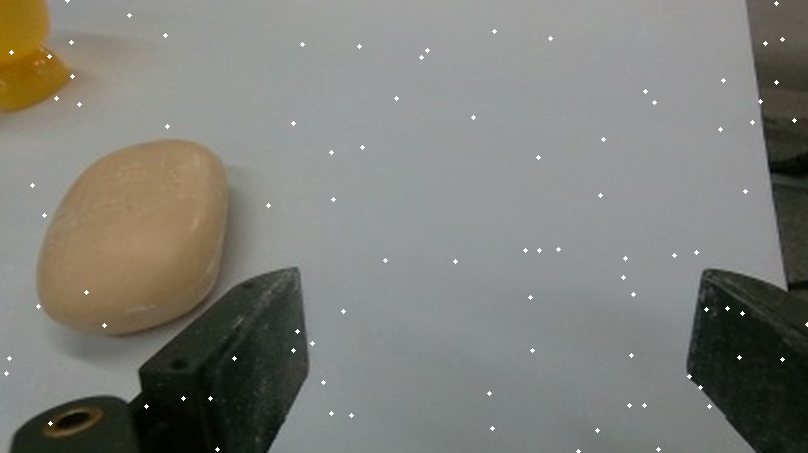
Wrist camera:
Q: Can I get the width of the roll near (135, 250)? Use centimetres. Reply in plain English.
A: Just about 5.5 cm.
